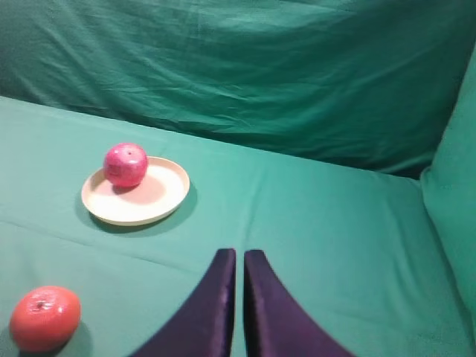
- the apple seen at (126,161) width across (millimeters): 73
